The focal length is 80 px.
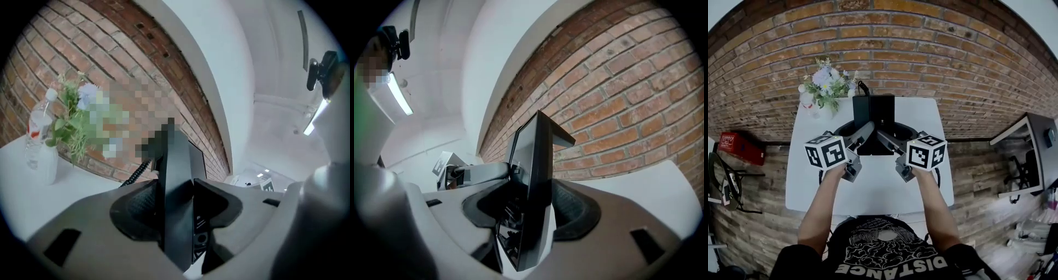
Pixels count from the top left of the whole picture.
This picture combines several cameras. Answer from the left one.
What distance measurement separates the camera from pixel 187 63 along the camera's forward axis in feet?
1.212

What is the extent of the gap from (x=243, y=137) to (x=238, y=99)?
3.260 feet

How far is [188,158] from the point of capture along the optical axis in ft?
0.389

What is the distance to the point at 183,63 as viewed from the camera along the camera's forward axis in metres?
0.361

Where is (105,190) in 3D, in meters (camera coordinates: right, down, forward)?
(-0.285, 0.208, 0.242)

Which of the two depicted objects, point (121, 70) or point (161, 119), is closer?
point (121, 70)

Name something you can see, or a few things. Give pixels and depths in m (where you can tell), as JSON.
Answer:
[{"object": "flat black desk telephone", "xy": [178, 164], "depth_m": 0.105}, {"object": "black coiled cord", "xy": [134, 174]}, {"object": "red label", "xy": [35, 134]}]

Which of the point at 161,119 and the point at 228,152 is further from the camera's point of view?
the point at 228,152

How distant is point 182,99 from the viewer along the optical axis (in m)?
0.435

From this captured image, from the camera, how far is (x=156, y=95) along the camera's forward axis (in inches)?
13.58

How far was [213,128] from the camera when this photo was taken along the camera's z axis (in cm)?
73.2

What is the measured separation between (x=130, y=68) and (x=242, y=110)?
1094mm

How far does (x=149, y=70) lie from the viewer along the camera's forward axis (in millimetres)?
284

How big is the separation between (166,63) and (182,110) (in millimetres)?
259

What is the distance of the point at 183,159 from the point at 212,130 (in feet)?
2.320

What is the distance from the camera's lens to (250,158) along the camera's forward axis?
2.098m

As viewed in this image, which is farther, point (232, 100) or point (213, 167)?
point (213, 167)

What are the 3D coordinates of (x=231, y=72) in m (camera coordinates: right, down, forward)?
(0.383, -0.466, 0.419)
